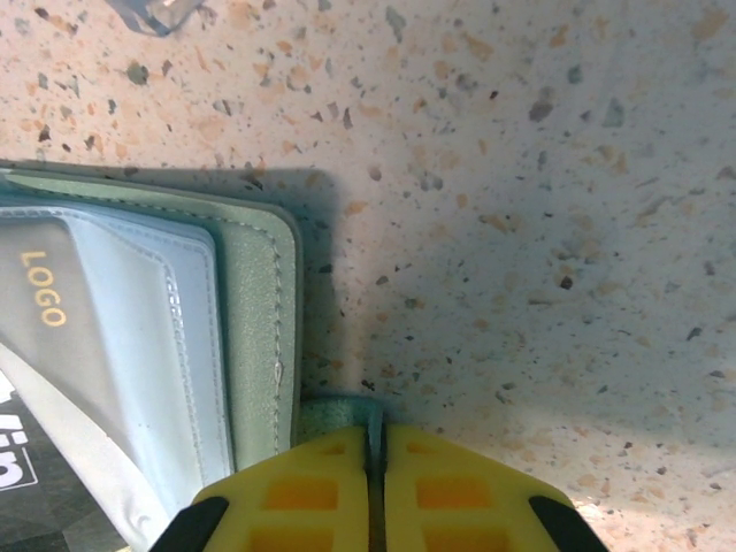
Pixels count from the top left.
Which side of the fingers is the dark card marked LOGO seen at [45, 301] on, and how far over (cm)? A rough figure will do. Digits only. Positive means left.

+6

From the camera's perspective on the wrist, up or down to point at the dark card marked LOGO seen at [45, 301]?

up

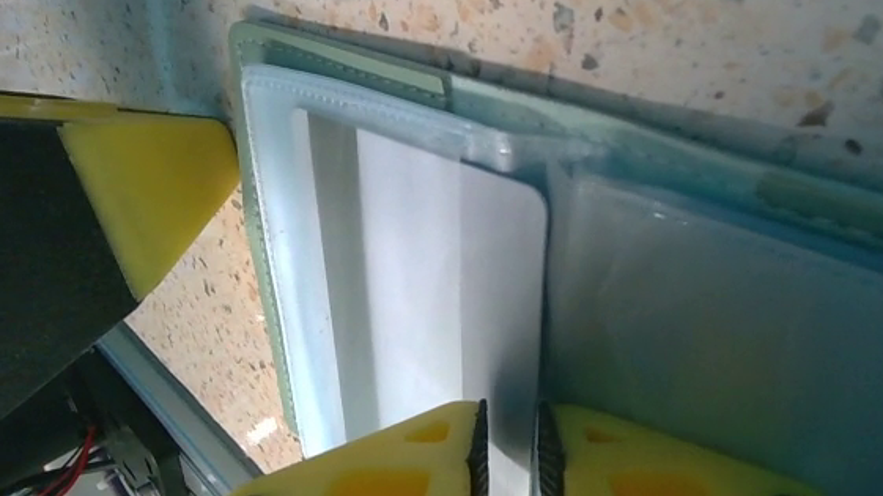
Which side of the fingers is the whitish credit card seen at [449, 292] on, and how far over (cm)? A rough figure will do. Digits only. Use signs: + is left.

+1

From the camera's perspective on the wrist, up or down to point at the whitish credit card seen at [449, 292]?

up

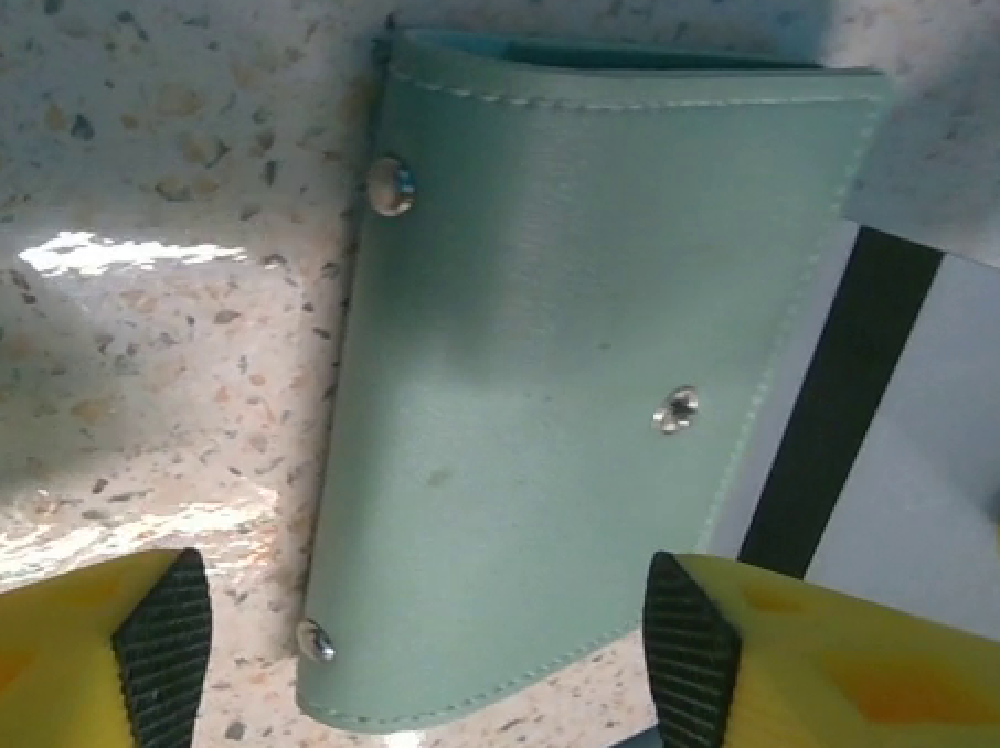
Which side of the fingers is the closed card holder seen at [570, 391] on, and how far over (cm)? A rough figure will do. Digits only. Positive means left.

-2

